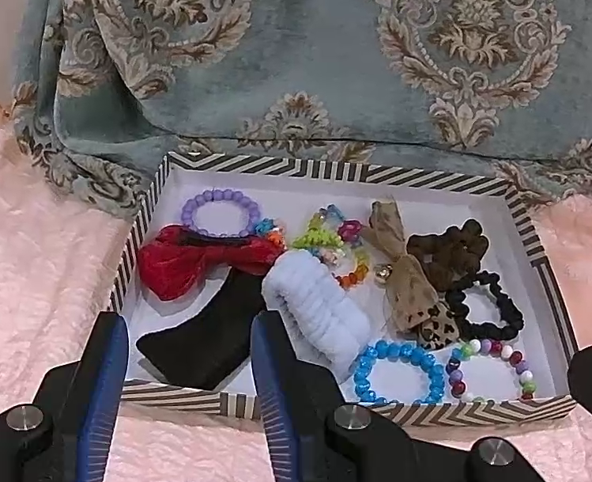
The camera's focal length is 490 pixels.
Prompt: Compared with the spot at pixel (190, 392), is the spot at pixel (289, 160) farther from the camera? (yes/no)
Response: Yes

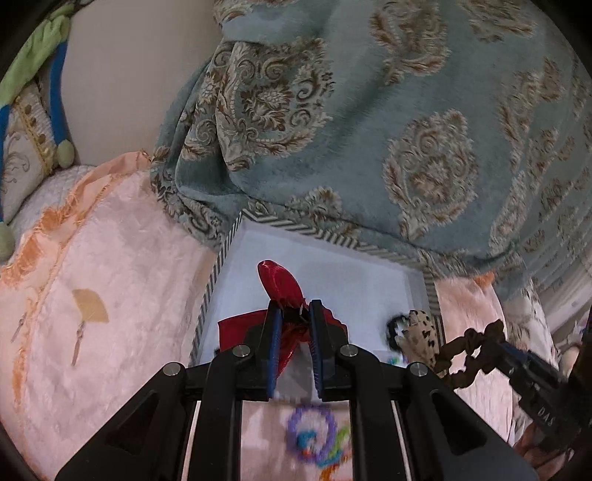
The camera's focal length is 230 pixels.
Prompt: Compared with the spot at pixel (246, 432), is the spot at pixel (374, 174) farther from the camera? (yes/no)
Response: Yes

